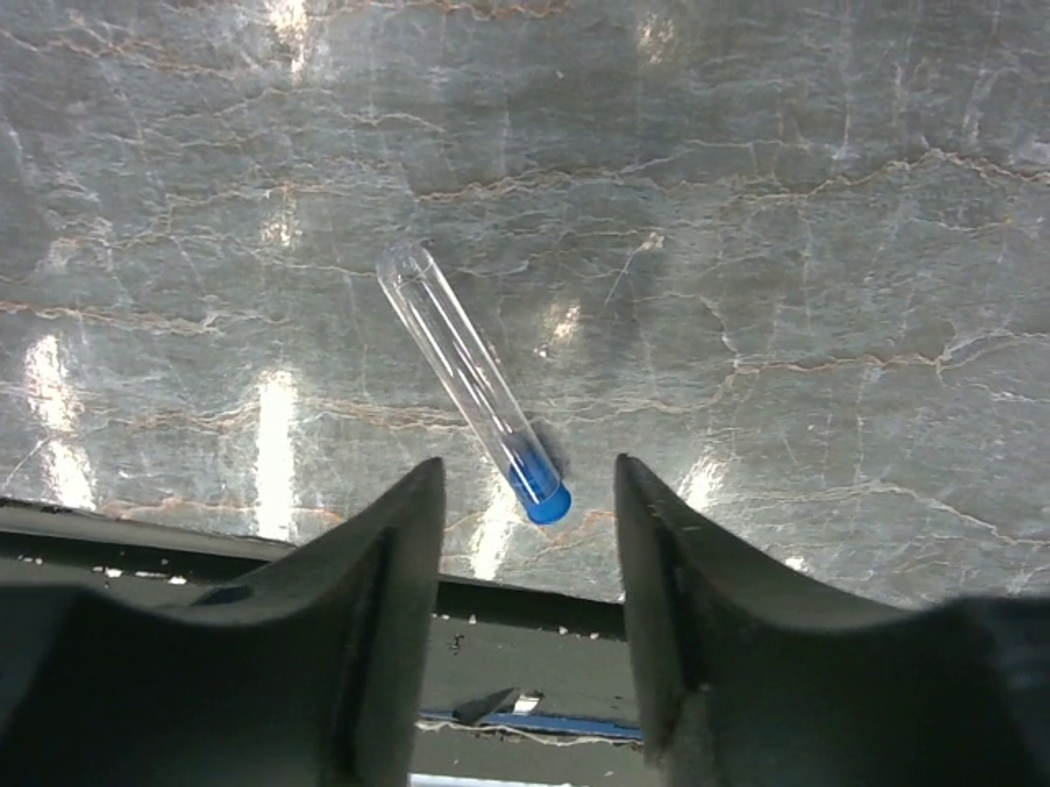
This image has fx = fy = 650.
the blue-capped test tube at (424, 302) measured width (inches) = 0.6
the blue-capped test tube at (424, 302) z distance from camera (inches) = 5.8
